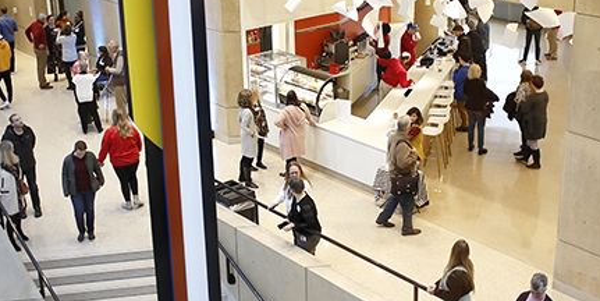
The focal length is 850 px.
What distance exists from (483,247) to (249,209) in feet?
9.72

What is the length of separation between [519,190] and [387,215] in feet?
8.14

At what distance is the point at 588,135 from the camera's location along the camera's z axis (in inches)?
346

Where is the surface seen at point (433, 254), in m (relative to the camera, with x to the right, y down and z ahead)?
(1.64, 1.27, 10.32)

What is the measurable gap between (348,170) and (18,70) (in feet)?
32.6

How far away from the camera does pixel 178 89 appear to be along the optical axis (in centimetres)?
163

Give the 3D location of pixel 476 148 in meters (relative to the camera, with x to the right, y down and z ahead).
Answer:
(2.98, -0.03, 14.25)

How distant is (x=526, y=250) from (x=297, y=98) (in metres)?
4.33

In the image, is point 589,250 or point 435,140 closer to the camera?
point 589,250

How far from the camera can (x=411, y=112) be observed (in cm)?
1207

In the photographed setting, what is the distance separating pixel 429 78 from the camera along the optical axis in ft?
51.7

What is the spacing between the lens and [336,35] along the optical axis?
20.8 meters

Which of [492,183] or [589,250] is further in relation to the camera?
[492,183]

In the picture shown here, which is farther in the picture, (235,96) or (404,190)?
(235,96)

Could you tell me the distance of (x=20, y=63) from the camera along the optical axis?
20.1 meters

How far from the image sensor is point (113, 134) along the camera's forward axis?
1068cm

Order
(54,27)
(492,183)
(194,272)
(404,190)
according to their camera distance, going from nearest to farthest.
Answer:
1. (194,272)
2. (404,190)
3. (492,183)
4. (54,27)

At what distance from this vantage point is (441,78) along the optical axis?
51.9ft

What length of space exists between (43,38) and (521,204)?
1013cm

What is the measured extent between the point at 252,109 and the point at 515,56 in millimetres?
10934

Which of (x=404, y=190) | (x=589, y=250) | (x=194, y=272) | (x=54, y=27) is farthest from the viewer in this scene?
(x=54, y=27)

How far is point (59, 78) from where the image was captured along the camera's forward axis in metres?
18.6

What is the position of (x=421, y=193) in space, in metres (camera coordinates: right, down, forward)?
(1.65, 0.58, 11.49)
